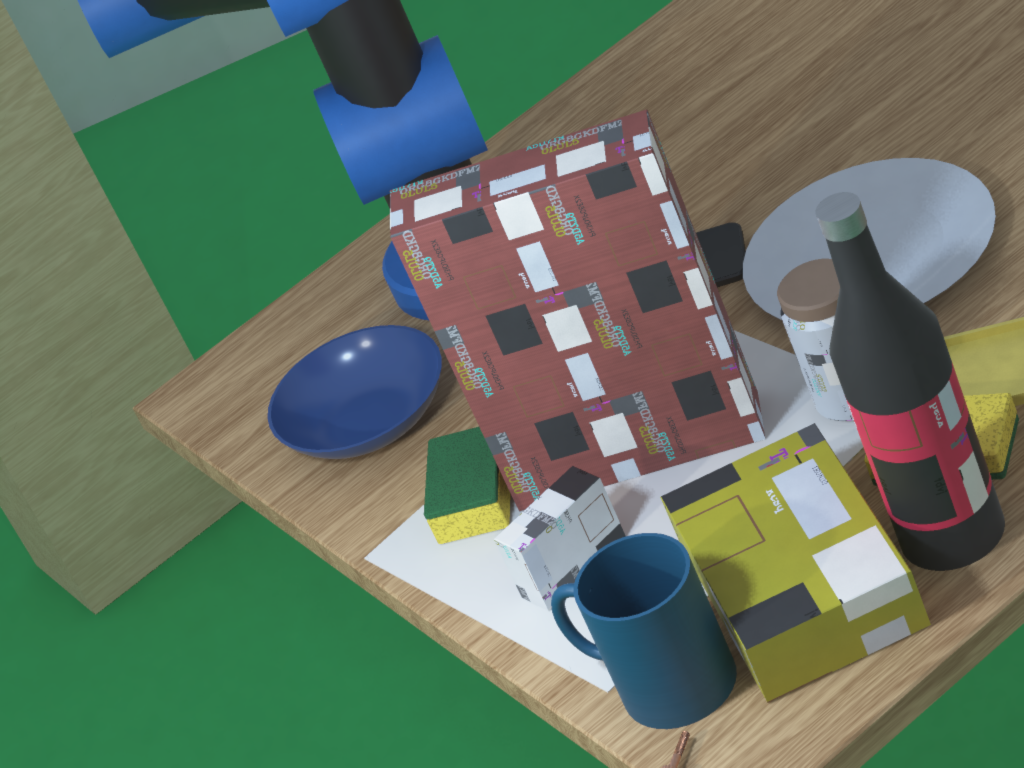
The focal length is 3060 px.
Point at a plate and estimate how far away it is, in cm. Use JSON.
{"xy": [905, 222], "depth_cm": 244.8}
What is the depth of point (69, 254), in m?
3.702
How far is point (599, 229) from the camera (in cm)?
218.3
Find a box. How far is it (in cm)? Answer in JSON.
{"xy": [795, 562], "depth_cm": 211.6}
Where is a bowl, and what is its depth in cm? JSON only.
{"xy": [356, 392], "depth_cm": 252.8}
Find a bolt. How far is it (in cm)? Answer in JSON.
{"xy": [678, 750], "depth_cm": 208.4}
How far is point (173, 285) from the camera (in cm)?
443.5
